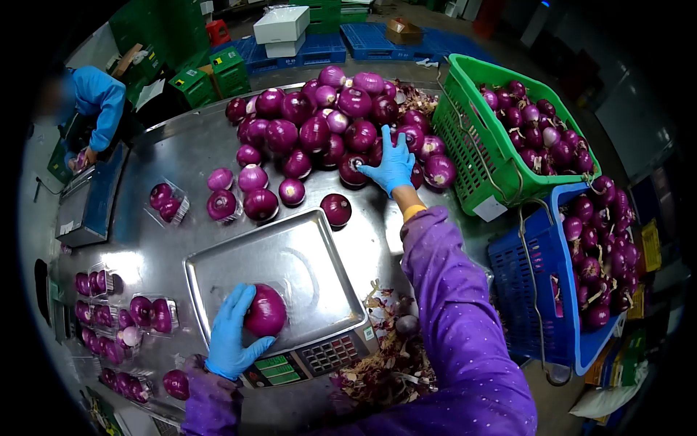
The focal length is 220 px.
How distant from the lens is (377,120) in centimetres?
57.8

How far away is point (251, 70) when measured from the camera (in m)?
1.97

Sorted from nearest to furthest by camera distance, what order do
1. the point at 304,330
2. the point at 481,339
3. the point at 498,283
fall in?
the point at 481,339 < the point at 304,330 < the point at 498,283

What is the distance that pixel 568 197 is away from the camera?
0.41 meters

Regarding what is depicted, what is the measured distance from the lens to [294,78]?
1811 millimetres

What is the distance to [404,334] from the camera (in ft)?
1.46

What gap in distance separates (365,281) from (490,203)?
13.84 inches

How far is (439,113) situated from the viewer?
62.0cm

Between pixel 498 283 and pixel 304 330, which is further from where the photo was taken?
pixel 498 283

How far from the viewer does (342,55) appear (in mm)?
2035

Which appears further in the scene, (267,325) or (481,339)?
(267,325)

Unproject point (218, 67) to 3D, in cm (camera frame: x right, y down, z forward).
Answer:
(-93.8, -98.2, 104.0)

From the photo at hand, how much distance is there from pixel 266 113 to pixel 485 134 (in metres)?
0.56

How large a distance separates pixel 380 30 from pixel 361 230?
3297mm

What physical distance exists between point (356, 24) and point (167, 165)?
3.25m

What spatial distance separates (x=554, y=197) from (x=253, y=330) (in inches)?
23.37

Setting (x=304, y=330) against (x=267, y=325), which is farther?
(x=304, y=330)

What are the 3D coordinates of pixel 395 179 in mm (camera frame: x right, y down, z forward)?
(77, -70, 451)

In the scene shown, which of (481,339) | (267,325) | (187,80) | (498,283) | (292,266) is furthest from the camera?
(187,80)

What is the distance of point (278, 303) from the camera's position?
1.075 feet

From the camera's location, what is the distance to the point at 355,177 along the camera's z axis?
23.03 inches

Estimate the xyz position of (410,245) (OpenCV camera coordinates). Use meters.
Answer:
(0.088, 0.052, 0.364)

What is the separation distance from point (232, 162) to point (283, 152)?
0.20m
